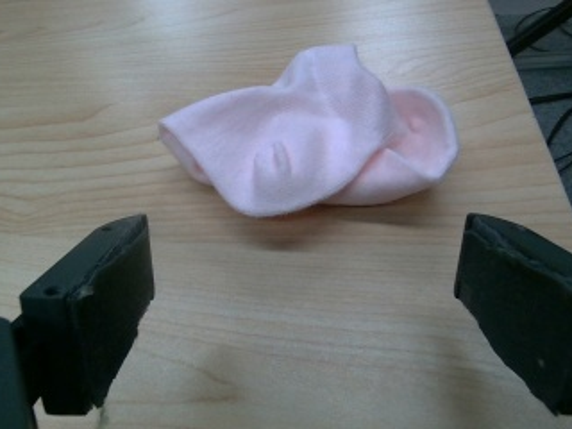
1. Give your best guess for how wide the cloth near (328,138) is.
8.7 centimetres wide.
